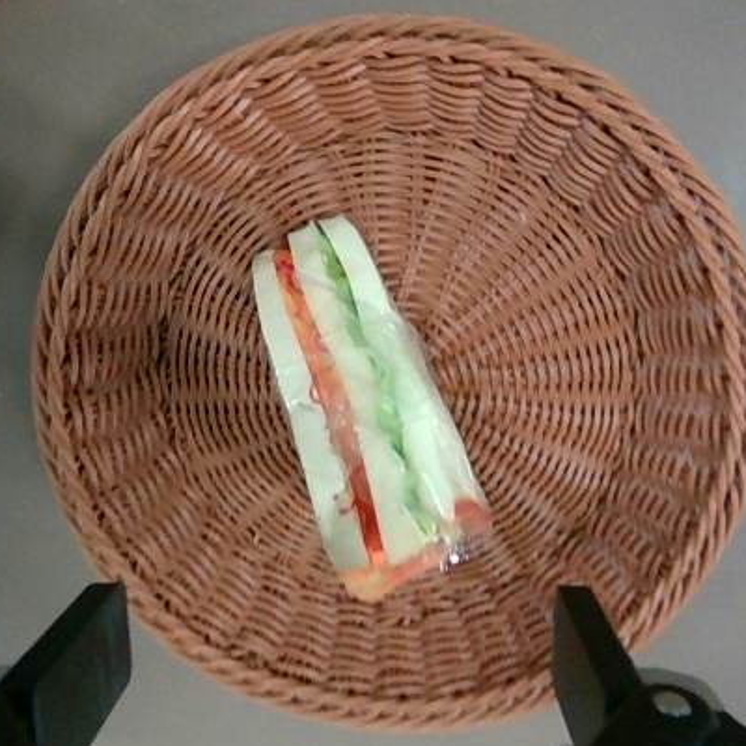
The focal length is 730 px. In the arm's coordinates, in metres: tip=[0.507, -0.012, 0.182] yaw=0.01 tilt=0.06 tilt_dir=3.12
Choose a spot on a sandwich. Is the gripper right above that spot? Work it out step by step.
Sandwich: pixel (360, 411)
Spot straight below the gripper: (371, 501)
Gap right in the picture ≈ -0.006 m
Gap up in the picture ≈ 0.023 m
Picture right, in the arm's axes = (cos(yaw), sin(yaw)) = (cos(0.01), sin(0.01)) = (1.000, 0.010)
Picture up, in the arm's axes = (-sin(yaw), cos(yaw)) = (-0.010, 1.000)
Move = gap right × picture right + gap up × picture up = -0.006 × (1.000, 0.010) + 0.023 × (-0.010, 1.000) = (-0.006, 0.023) m
Target = tip + move = (0.507, -0.012) + (-0.006, 0.023) = (0.501, 0.011) m
Length of the move = √((-0.006)² + 0.023²) = 0.024 m
Lined up (within 0.02 m)? 0.024 ≥ 0.02, so no
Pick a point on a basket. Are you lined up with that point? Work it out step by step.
Basket: pixel (621, 280)
Spot straight below the gripper: (371, 501)
Gap right in the picture ≈ 0.100 m
Gap up in the picture ≈ 0.061 m
Picture right, in the arm's axes = (cos(yaw), sin(yaw)) = (cos(0.01), sin(0.01)) = (1.000, 0.010)
Picture up, in the arm's axes = (-sin(yaw), cos(yaw)) = (-0.010, 1.000)
Move = gap right × picture right + gap up × picture up = 0.100 × (1.000, 0.010) + 0.061 × (-0.010, 1.000) = (0.099, 0.062) m
Target = tip + move = (0.507, -0.012) + (0.099, 0.062) = (0.606, 0.050) m
Length of the move = √(0.099² + 0.062²) = 0.117 m
Lined up (within 0.02 m)? 0.117 ≥ 0.02, so no
